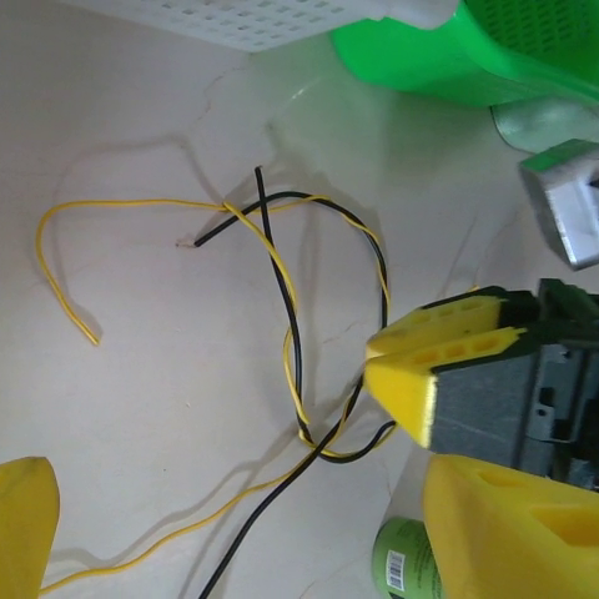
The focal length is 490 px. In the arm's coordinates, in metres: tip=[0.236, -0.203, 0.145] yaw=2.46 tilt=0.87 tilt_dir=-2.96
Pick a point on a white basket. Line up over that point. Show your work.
White basket: at (253, 25)
Where the gripper would land: (43, 432)
Error right in the picture ~ 0.074 m
Error up in the picture ~ 0.186 m
Picture right, in the arm's axes = (cos(yaw), sin(yaw)) = (cos(2.46), sin(2.46)) = (-0.777, 0.630)
Picture up, in the arm's axes = (-sin(yaw), cos(yaw)) = (-0.630, -0.777)
Move = error right * picture right + error up * picture up = 0.074 * (-0.777, 0.630) + 0.186 * (-0.630, -0.777) = (-0.175, -0.098) m
Goal = tip + move = (0.236, -0.203) + (-0.175, -0.098) = (0.061, -0.301) m
Distance to move = sqrt((-0.175)**2 + (-0.098)**2) = 0.201 m
Lined up before the move (within 0.02 m)? 0.201 >= 0.02, so no
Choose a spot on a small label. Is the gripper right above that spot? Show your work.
Small label: at (396, 560)
Where the gripper would land: (43, 432)
Error right in the picture ~ 0.197 m
Error up in the picture ~ -0.085 m
Picture right, in the arm's axes = (cos(yaw), sin(yaw)) = (cos(2.46), sin(2.46)) = (-0.777, 0.630)
Picture up, in the arm's axes = (-sin(yaw), cos(yaw)) = (-0.630, -0.777)
Move = error right * picture right + error up * picture up = 0.197 * (-0.777, 0.630) + (-0.085) * (-0.630, -0.777) = (-0.100, 0.190) m
Goal = tip + move = (0.236, -0.203) + (-0.100, 0.190) = (0.136, -0.013) m
Distance to move = sqrt((-0.100)**2 + 0.190**2) = 0.215 m
Lined up (within 0.02 m)? 0.215 >= 0.02, so no
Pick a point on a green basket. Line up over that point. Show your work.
Green basket: at (503, 50)
Where the gripper would land: (43, 432)
Error right in the picture ~ 0.195 m
Error up in the picture ~ 0.189 m
Picture right, in the arm's axes = (cos(yaw), sin(yaw)) = (cos(2.46), sin(2.46)) = (-0.777, 0.630)
Picture up, in the arm's axes = (-sin(yaw), cos(yaw)) = (-0.630, -0.777)
Move = error right * picture right + error up * picture up = 0.195 * (-0.777, 0.630) + 0.189 * (-0.630, -0.777) = (-0.271, -0.024) m
Goal = tip + move = (0.236, -0.203) + (-0.271, -0.024) = (-0.035, -0.227) m
Distance to move = sqrt((-0.271)**2 + (-0.024)**2) = 0.272 m
Lined up before the move (within 0.02 m)? 0.272 >= 0.02, so no
